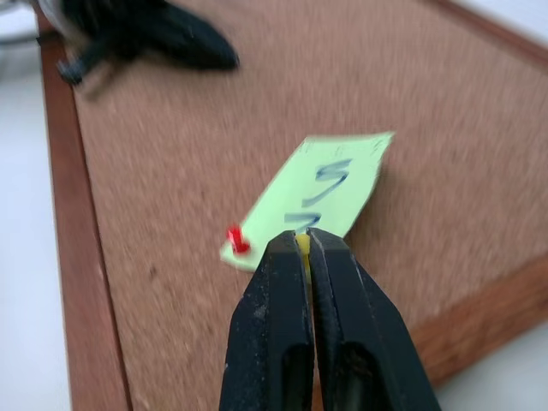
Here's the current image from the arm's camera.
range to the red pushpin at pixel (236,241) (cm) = 13.5
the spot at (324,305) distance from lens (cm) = 6.9
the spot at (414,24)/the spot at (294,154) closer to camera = spot at (294,154)
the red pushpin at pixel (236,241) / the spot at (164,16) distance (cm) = 17.0
